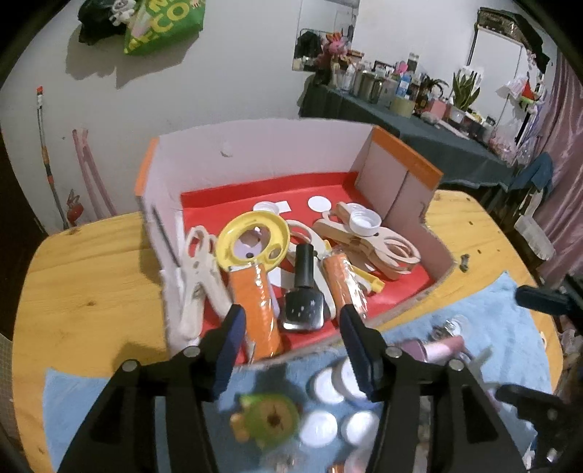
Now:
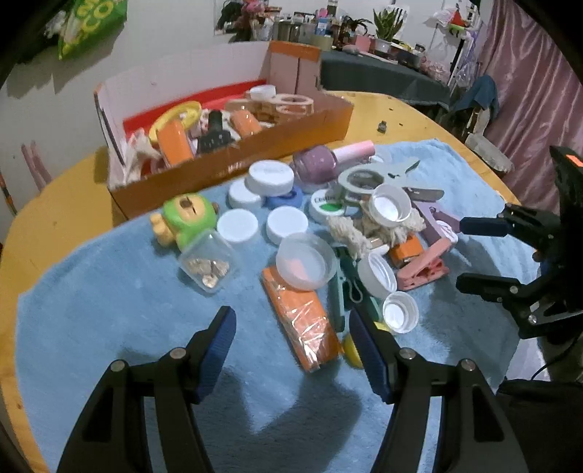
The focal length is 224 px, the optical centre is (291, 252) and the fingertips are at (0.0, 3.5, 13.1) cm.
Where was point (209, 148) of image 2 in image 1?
[297, 319]
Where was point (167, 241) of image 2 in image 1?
[245, 440]
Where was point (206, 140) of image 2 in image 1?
[294, 306]
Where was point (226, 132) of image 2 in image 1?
[319, 295]
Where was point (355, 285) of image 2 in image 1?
out of view
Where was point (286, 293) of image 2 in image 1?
out of view
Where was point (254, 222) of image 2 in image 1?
[334, 427]
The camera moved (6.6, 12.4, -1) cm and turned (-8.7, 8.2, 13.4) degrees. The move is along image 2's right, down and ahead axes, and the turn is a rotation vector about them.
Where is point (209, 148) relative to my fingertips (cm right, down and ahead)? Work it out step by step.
Same point in image 1: (297, 319)
Lens distortion: too large to triangulate
Depth ≈ 18.1 cm
Right of the camera ≈ -7.6 cm
Down from the camera ≈ -9.6 cm
Offset = (right, down, depth) - fingertips = (-7.6, -9.6, 18.1) - (0.0, 3.5, 13.1) = (-7.6, -13.1, 5.0) cm
Between the fingers? no
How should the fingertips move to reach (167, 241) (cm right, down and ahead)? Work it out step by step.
Same point in image 1: (245, 440)
Lens distortion: too large to triangulate
Depth ≈ 13.7 cm
Right of the camera ≈ -8.6 cm
Down from the camera ≈ -0.8 cm
Offset = (right, down, depth) - fingertips = (-8.6, -0.8, 13.7) - (0.0, 3.5, 13.1) = (-8.6, -4.3, 0.6) cm
Between the fingers? no
